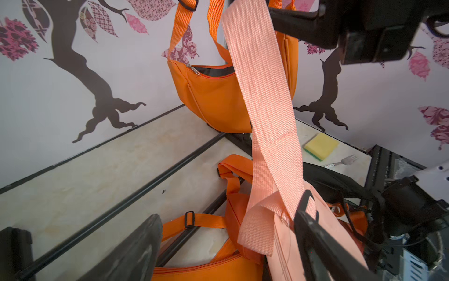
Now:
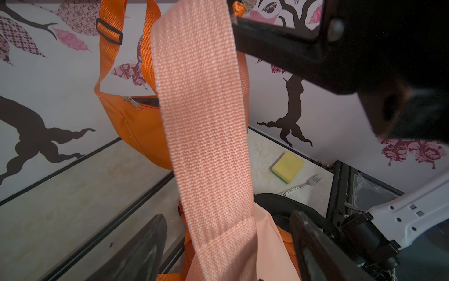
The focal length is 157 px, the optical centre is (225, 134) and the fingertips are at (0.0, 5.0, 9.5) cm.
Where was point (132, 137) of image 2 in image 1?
[193, 99]
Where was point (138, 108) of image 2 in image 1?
[197, 74]
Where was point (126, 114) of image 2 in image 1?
[189, 79]
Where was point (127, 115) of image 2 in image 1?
[189, 80]
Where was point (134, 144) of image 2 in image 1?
[194, 106]
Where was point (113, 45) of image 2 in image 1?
[188, 12]
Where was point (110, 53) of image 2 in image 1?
[184, 19]
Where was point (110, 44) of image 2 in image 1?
[186, 11]
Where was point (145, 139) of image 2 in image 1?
[203, 101]
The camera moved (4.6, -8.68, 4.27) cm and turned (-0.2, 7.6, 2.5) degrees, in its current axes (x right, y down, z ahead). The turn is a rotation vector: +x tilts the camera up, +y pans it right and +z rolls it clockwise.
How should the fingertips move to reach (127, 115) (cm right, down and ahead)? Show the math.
In image 1: (189, 80)
Lens distortion: small
Corrected for the turn = (189, 80) rotated by (0.2, -7.6, -2.5) degrees = (164, 79)
Shift in x = 164 - 127 = 37 px
Pixels from centre = 164 - 225 = -61 px
Depth = (focal length * move right - pixels from centre * move ahead) / shift = (157 * 4.6 - (-61) * 4.27) / 37 = (722.2 - (-260.47)) / 37 = 982.67 / 37 = 26.6 cm
Right of the camera ~ -16.8 cm
Down from the camera ~ -3.1 cm
Offset = (right, down, depth) - fingertips = (-16.8, -3.1, 26.6) - (0.0, 5.0, 9.5) = (-16.8, -8.1, 17.1) cm
Is that point where the fingertips would close? no
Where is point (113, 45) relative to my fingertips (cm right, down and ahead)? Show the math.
In image 1: (188, 12)
Lens distortion: small
Corrected for the turn = (188, 12) rotated by (0.2, -7.6, -2.5) degrees = (159, 8)
Shift in x = 159 - 113 = 46 px
Pixels from centre = 159 - 225 = -66 px
Depth = (focal length * move right - pixels from centre * move ahead) / shift = (157 * 4.6 - (-66) * 4.27) / 46 = (722.2 - (-281.82)) / 46 = 1004.02 / 46 = 21.8 cm
Right of the camera ~ -15.7 cm
Down from the camera ~ -11.7 cm
Offset = (right, down, depth) - fingertips = (-15.7, -11.7, 21.8) - (0.0, 5.0, 9.5) = (-15.7, -16.7, 12.3) cm
Is that point where the fingertips would close? no
